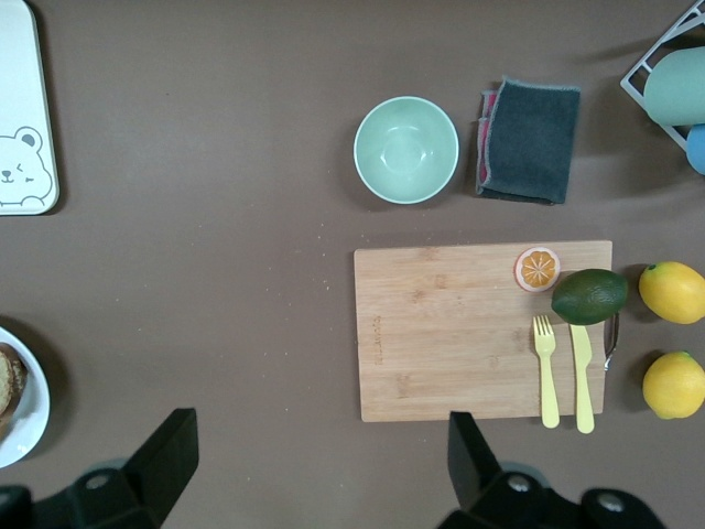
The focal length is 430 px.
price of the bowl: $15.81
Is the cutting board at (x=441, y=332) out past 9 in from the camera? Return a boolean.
true
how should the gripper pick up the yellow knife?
grip it across the narrow handle and lift it straight up.
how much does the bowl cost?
the bowl costs $15.81.
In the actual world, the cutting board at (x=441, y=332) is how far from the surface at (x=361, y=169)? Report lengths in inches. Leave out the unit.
9.2
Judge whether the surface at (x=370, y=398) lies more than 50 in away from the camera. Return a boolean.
false
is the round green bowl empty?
yes, there's nothing in the bowl.
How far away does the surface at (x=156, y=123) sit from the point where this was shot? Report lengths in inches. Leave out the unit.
21.4
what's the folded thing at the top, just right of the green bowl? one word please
cloth
